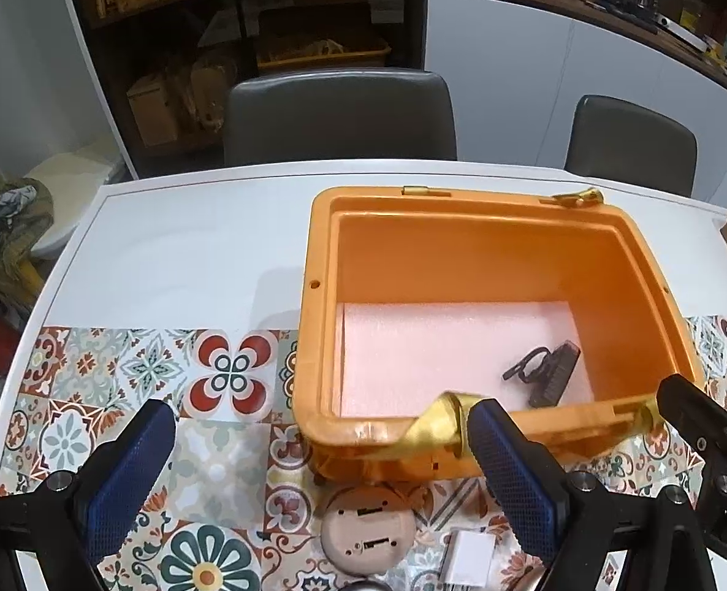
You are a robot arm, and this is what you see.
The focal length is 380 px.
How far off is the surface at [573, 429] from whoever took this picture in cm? 18.0
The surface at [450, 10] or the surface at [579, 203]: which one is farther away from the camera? surface at [450, 10]
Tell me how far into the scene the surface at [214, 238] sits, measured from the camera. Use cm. 45.8
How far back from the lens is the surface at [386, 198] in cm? 28.5
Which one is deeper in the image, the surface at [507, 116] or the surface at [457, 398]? surface at [507, 116]
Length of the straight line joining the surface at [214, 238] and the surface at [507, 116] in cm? 83.0
